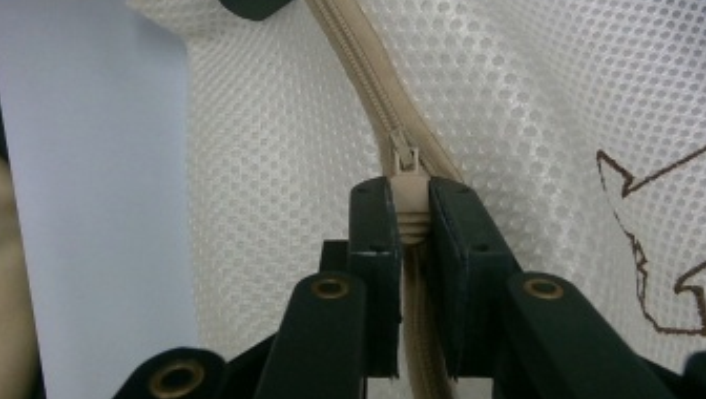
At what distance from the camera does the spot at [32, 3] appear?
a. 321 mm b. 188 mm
b. 188 mm
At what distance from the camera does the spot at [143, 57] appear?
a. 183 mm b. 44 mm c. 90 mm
a. 183 mm
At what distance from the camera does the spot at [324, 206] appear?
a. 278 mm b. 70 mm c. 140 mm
c. 140 mm
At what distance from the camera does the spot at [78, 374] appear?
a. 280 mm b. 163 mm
b. 163 mm
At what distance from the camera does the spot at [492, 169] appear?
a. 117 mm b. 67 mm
a. 117 mm
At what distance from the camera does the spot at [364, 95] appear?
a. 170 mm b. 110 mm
b. 110 mm
